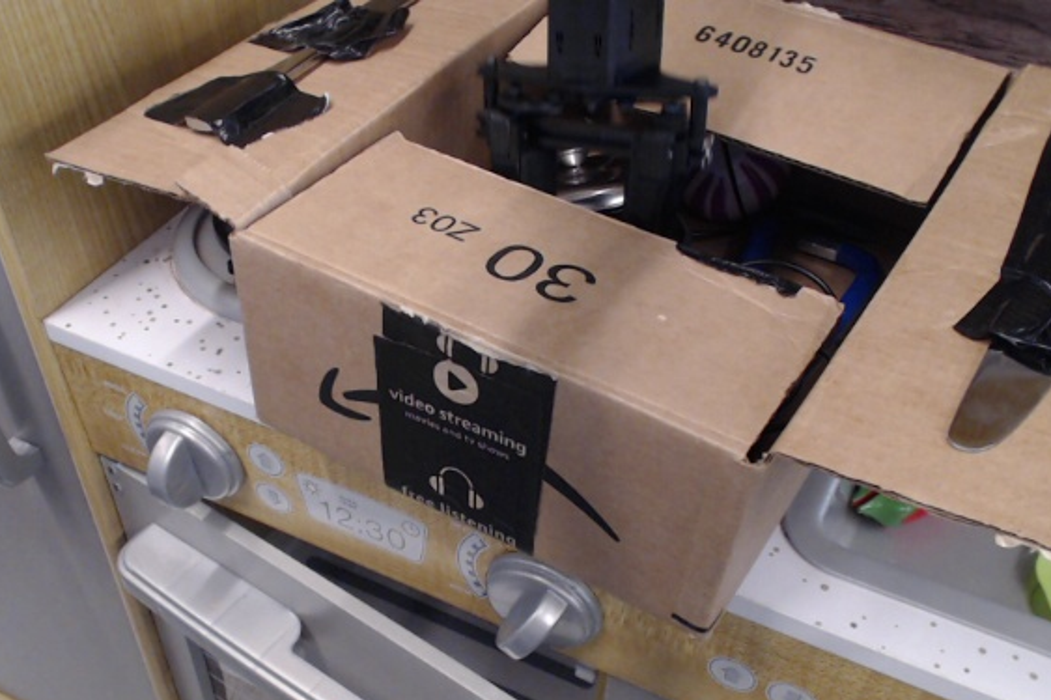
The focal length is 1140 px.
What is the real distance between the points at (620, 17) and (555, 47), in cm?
2.8
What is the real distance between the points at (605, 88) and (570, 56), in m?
0.019
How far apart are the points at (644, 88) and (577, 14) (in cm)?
3.8
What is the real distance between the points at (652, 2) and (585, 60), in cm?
3.9
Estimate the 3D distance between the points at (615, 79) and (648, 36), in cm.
3.1
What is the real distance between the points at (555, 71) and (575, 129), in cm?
2.5
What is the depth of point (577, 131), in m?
0.455
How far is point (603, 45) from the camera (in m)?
0.427
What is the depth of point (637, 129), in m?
0.445
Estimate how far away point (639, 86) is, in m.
0.430
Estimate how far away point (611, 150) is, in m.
0.451
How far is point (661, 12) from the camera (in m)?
0.453
